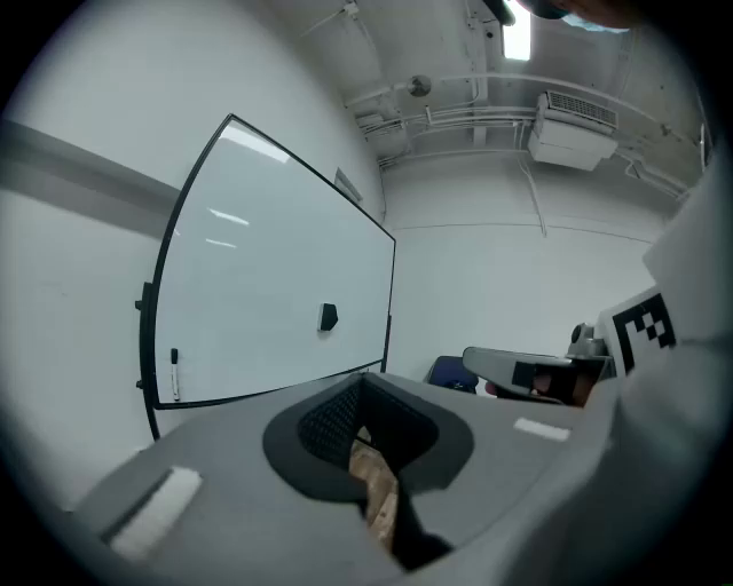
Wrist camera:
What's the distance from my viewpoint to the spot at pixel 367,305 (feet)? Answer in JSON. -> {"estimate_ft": 3}
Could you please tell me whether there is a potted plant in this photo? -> No, there is no potted plant in view.
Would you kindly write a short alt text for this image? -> A wide-angle view from a gripper shows a whiteboard on a stand in a white room with exposed pipes along the ceiling.
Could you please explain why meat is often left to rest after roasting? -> Resting lets the juices settle back through the meat, so less is lost when it is carved.
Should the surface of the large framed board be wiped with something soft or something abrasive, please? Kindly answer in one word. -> Soft
